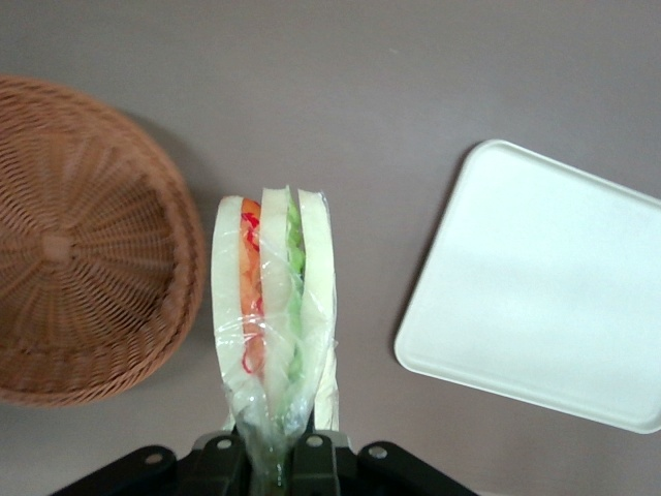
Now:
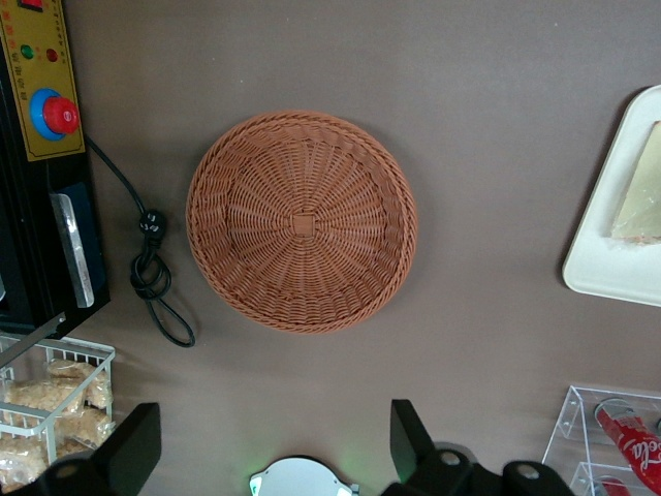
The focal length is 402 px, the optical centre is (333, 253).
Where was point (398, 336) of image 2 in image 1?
[189, 413]
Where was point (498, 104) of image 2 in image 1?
[326, 130]
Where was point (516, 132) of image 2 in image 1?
[347, 168]
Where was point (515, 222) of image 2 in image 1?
[343, 278]
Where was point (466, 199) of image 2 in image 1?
hidden
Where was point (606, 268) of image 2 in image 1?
[443, 344]
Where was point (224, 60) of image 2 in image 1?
out of view
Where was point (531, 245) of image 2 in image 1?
[360, 308]
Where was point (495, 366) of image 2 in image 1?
hidden
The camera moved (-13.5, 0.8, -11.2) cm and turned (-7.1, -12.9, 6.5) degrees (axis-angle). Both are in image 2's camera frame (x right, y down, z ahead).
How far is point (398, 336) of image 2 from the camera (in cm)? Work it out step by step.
Same point in image 1: (189, 413)
Lens distortion: small
Corrected for the turn = (189, 413) rotated by (7.1, 12.9, -6.5) degrees = (303, 361)
Shift in x = 303 − 398 = -95 px
Pixels from centre = 303 − 333 = -30 px
Depth = (focal length × move right − pixels from centre × move ahead) / shift = (402 × (-13.5) − (-30) × (-11.2)) / (-95) = (-5427 − 336) / (-95) = -5763 / (-95) = 60.7 cm
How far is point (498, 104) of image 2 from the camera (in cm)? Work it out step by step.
Same point in image 1: (326, 130)
Lens distortion: small
Corrected for the turn = (326, 130) rotated by (7.1, 12.9, -6.5) degrees = (402, 67)
Shift in x = 402 − 498 = -96 px
Pixels from centre = 402 − 333 = 69 px
Depth = (focal length × move right − pixels from centre × move ahead) / shift = (402 × (-13.5) − 69 × (-11.2)) / (-96) = (-5427 − (-772.8)) / (-96) = -4654.2 / (-96) = 48.5 cm
